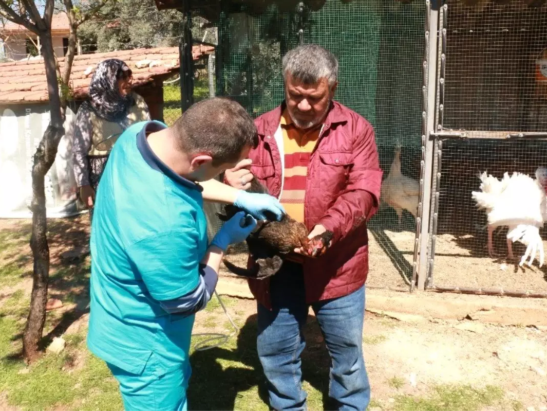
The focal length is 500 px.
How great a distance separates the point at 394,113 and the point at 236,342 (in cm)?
318

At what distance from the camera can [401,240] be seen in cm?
647

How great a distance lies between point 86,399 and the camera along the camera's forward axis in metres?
3.41

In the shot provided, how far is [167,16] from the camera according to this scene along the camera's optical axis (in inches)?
735

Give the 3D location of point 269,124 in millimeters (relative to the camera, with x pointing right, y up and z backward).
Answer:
(-22, 438, -2715)

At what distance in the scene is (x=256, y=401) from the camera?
3.46m

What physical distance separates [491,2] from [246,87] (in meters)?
2.79

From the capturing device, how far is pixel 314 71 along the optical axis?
2470 mm

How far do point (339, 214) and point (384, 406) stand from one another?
1.67m

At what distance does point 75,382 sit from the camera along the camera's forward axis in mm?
3617

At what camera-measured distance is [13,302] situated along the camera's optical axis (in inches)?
195

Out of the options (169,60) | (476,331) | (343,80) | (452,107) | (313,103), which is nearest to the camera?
(313,103)

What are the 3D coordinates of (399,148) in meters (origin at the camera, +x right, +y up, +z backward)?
(1.50, 0.67, -5.95)

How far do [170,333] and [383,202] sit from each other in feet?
14.7

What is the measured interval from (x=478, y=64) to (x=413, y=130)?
1.88 metres

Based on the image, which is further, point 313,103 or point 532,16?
point 532,16

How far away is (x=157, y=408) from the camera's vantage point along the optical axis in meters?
2.06

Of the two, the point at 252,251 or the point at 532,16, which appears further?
the point at 532,16

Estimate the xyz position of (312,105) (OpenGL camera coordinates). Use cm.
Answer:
(20, 51, -255)

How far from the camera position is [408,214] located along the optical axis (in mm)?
6146

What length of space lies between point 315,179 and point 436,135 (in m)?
2.23

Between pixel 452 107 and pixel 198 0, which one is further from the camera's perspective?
pixel 452 107

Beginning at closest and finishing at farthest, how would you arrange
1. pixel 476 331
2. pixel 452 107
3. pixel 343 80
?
pixel 476 331 → pixel 343 80 → pixel 452 107
